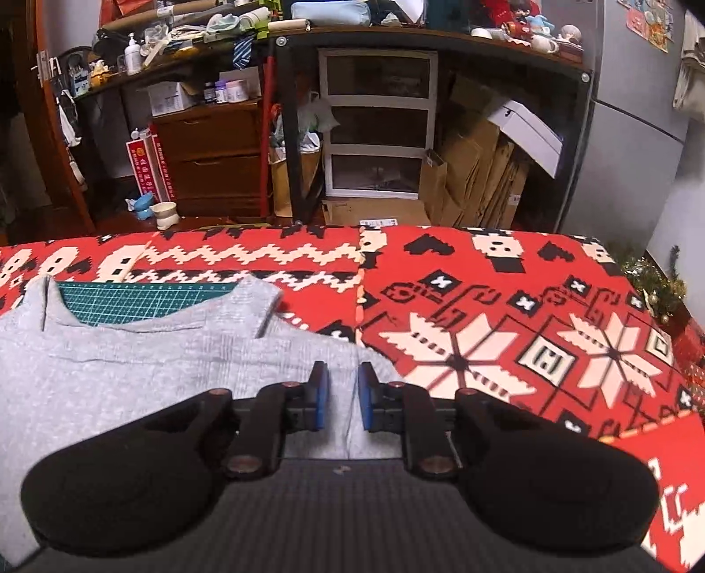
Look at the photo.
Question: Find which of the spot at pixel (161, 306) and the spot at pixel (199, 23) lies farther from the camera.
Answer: spot at pixel (199, 23)

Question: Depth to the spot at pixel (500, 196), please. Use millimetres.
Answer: 1024

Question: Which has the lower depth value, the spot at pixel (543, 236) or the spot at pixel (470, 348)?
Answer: spot at pixel (470, 348)

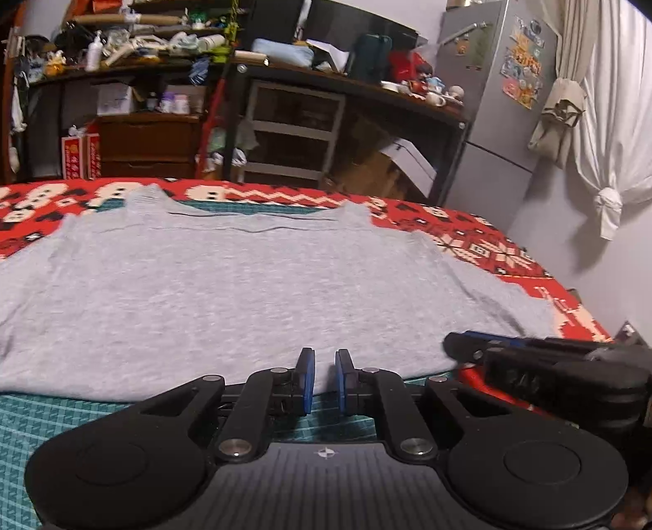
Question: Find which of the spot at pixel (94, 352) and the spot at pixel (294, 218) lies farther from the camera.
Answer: spot at pixel (294, 218)

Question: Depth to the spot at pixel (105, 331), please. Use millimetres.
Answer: 146

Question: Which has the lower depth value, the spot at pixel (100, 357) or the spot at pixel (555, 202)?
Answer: spot at pixel (100, 357)

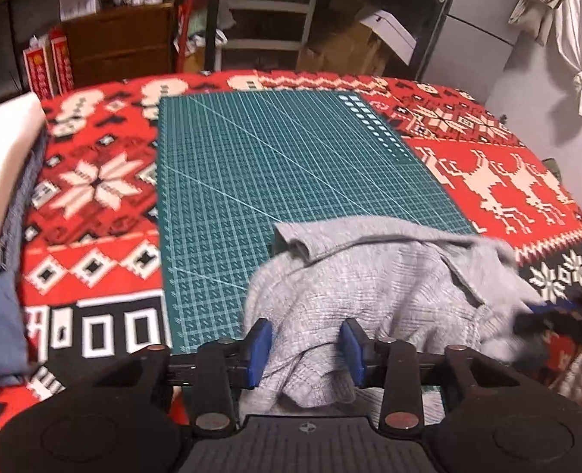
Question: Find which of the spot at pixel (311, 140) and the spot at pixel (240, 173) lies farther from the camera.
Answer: spot at pixel (311, 140)

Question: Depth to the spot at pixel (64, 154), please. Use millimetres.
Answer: 294

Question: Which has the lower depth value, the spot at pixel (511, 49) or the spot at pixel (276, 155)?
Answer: spot at pixel (276, 155)

